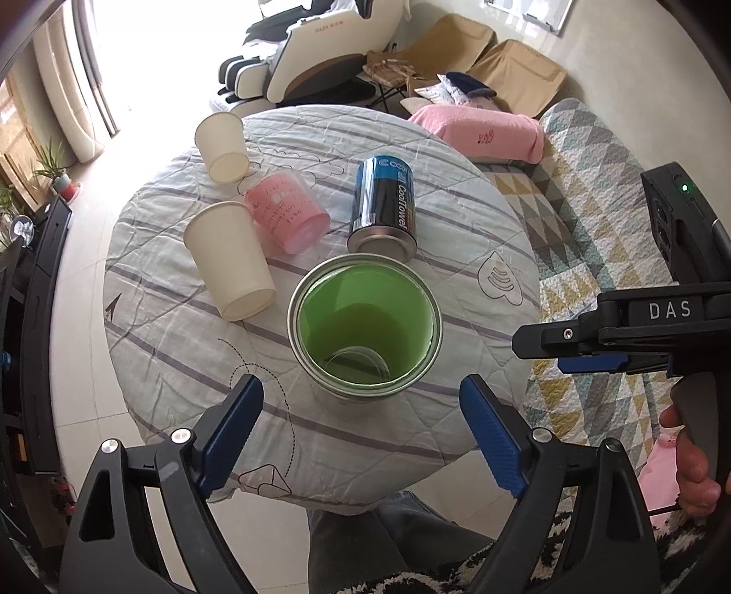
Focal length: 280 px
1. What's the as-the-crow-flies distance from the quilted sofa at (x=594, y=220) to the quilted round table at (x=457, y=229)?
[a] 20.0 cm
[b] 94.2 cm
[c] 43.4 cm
b
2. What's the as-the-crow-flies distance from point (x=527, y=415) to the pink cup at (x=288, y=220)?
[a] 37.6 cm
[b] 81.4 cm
b
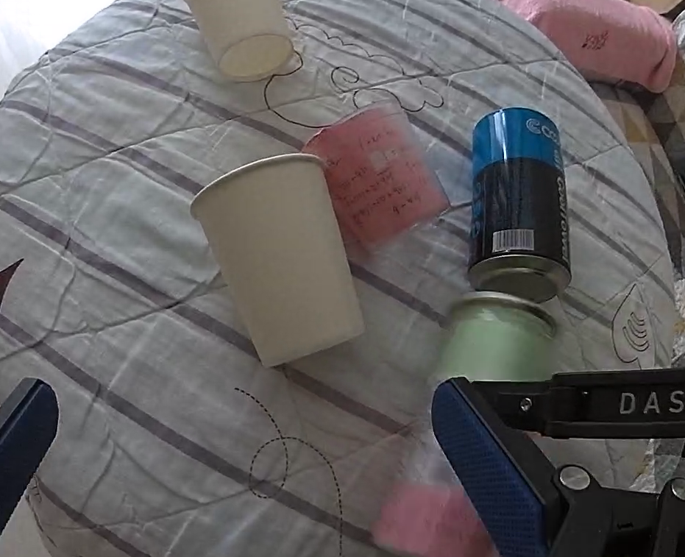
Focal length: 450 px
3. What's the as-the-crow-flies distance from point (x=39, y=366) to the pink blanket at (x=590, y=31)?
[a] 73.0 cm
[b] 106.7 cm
b
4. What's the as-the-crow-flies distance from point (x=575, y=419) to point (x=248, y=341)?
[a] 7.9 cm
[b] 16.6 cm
b
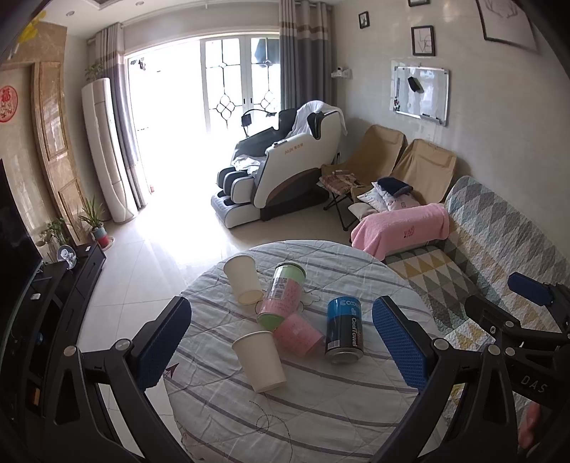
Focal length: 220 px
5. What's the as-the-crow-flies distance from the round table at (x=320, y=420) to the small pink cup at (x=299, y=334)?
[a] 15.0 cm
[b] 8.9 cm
a
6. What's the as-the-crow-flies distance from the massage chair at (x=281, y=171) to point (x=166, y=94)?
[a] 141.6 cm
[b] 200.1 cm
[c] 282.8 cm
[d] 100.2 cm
b
